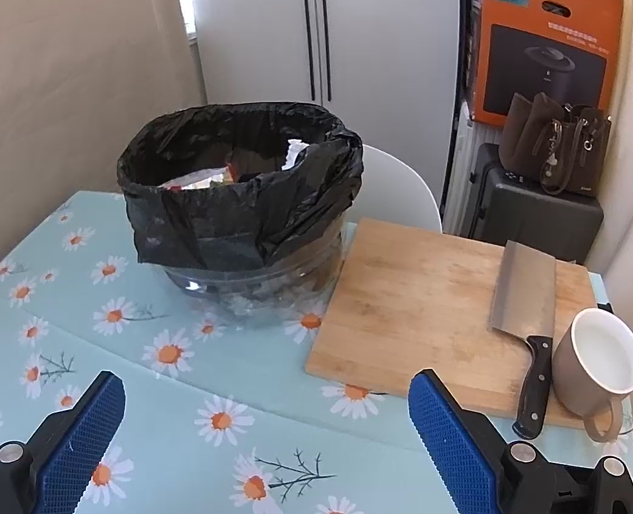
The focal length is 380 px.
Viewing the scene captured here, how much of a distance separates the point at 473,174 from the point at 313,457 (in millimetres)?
1033

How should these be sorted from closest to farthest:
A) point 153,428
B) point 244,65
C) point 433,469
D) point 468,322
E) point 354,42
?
point 433,469 → point 153,428 → point 468,322 → point 354,42 → point 244,65

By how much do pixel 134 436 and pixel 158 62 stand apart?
3.231 ft

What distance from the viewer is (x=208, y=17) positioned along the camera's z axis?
1.20 meters

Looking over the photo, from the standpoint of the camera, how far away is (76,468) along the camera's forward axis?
0.06 meters

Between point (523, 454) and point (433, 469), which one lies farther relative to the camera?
point (433, 469)

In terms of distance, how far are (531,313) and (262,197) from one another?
0.33 metres

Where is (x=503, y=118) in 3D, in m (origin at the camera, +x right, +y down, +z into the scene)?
(0.558, -0.402, 0.949)

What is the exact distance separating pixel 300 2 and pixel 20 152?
1.04m

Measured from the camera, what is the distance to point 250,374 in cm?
36.1

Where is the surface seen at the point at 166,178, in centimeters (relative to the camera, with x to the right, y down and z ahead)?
(-18.4, -10.0, 43.1)

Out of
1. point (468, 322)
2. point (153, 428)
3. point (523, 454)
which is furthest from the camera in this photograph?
point (468, 322)

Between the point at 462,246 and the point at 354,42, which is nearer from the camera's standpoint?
the point at 462,246

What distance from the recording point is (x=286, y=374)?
14.25 inches

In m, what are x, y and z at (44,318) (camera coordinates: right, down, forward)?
(-0.370, 0.082, 0.409)

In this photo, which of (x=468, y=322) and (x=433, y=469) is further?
(x=468, y=322)

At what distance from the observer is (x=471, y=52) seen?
1.00m

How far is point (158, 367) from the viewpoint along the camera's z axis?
0.36 m

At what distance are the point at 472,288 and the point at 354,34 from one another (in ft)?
3.56

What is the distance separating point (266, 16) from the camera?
1158 millimetres

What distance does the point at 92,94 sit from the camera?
0.70 metres

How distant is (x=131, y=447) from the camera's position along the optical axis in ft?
0.95

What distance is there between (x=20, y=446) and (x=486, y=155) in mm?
1141
